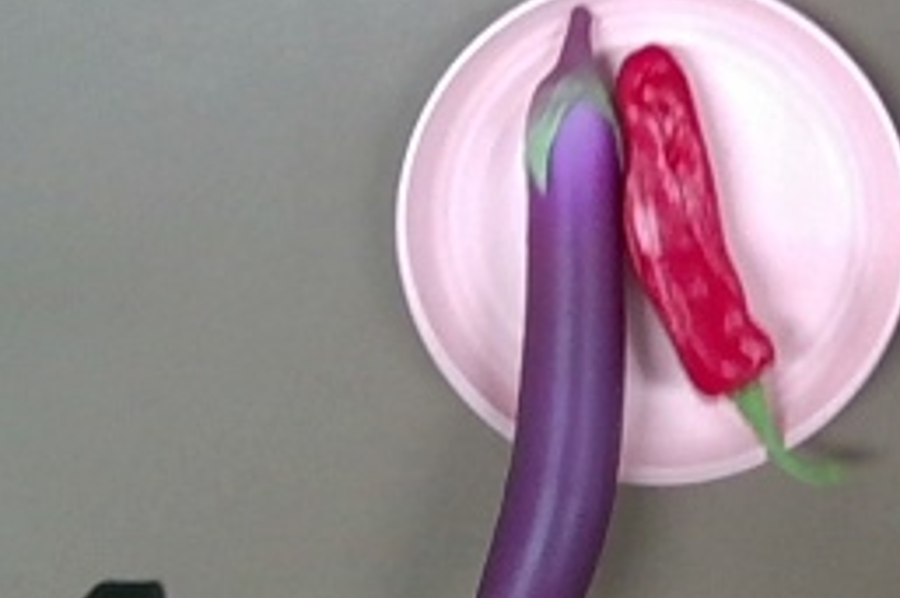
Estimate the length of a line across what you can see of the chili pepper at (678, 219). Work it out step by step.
Real size ~ 16.2 cm
Opposite edges: (620, 74), (777, 467)
Apparent size = sqrt((777 - 620)**2 + (467 - 74)**2) = 423 px
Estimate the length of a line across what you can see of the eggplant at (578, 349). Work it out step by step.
Real size ~ 3.8 cm
Opposite edges: (524, 344), (625, 355)
Apparent size = sqrt((625 - 524)**2 + (355 - 344)**2) = 102 px
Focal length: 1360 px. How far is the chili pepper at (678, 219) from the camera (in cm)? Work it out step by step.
Depth = focal length * real size / apparent size = 1360 * 16.2 / 423 = 52.1 cm
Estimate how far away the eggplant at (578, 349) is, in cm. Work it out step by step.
Depth = focal length * real size / apparent size = 1360 * 3.8 / 102 = 50.7 cm
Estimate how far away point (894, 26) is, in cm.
52.9
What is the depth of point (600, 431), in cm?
49.4
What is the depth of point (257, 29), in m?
0.55
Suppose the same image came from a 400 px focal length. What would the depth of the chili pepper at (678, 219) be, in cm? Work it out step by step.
Depth = focal length * real size / apparent size = 400 * 16.2 / 423 = 15.3 cm
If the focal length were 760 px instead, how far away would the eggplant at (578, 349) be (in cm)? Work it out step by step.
Depth = focal length * real size / apparent size = 760 * 3.8 / 102 = 28.3 cm
